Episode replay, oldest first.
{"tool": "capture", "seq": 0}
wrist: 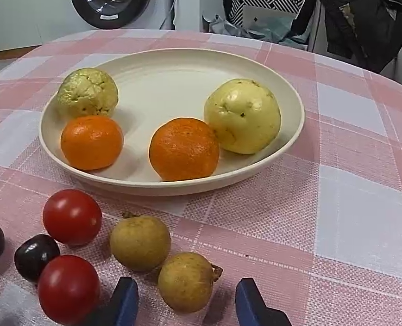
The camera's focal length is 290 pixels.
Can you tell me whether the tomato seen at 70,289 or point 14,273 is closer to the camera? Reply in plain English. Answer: Of point 14,273 and the tomato seen at 70,289, the one nearer the lens is the tomato seen at 70,289.
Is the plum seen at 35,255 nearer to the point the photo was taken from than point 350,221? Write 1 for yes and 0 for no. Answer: 1
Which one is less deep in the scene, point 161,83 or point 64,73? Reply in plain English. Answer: Checking point 161,83 against point 64,73, the one with less depth is point 161,83.
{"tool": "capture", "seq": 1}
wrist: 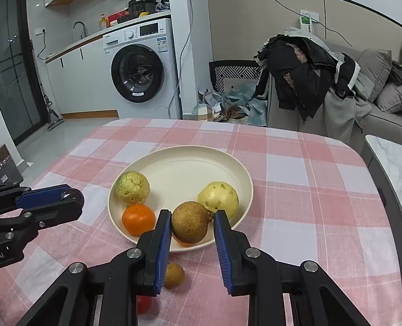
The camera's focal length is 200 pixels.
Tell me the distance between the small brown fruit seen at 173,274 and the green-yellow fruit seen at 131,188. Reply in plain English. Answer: The direct distance between the small brown fruit seen at 173,274 and the green-yellow fruit seen at 131,188 works out to 118 millimeters.
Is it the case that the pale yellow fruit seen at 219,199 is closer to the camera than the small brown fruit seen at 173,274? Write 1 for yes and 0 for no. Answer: 0
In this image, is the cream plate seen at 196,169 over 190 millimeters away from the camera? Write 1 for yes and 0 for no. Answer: 1
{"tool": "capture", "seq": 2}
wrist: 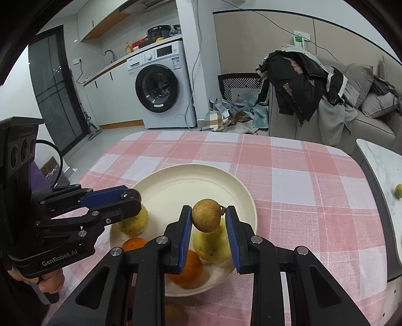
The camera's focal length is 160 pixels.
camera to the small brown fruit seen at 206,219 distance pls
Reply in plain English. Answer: The small brown fruit seen at 206,219 appears at a camera distance of 104 millimeters.
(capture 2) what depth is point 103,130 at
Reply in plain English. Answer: Measured from the camera, point 103,130 is 1876 millimeters away.
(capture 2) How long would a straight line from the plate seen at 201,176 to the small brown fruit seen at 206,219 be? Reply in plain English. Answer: The 3D distance between the plate seen at 201,176 and the small brown fruit seen at 206,219 comes to 140 millimeters.
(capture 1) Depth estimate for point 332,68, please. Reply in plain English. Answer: From the lens, point 332,68 is about 823 millimeters away.
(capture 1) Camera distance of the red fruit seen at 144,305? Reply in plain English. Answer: In camera coordinates, the red fruit seen at 144,305 has a depth of 131 millimeters.
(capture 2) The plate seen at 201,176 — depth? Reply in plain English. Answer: The estimated depth of the plate seen at 201,176 from the camera is 241 millimeters.
